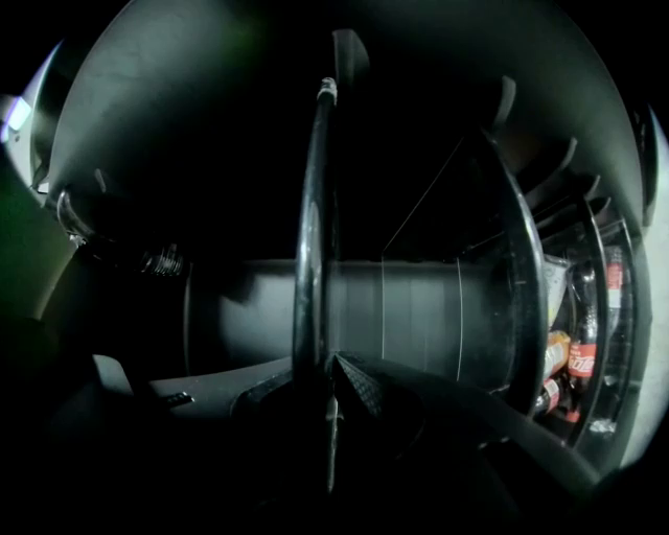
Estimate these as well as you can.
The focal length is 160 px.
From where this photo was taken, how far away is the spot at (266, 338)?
247 millimetres.
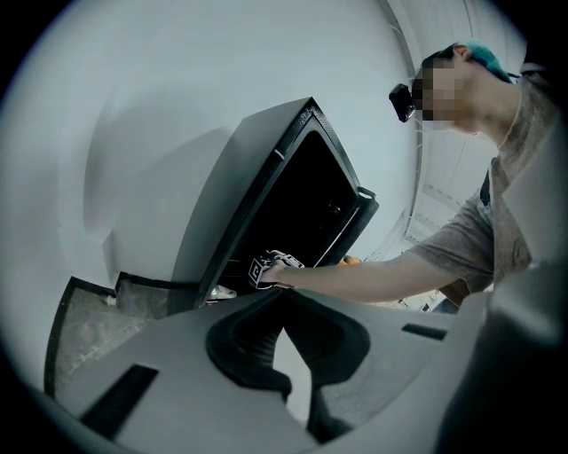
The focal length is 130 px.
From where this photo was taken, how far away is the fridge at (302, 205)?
519 millimetres.
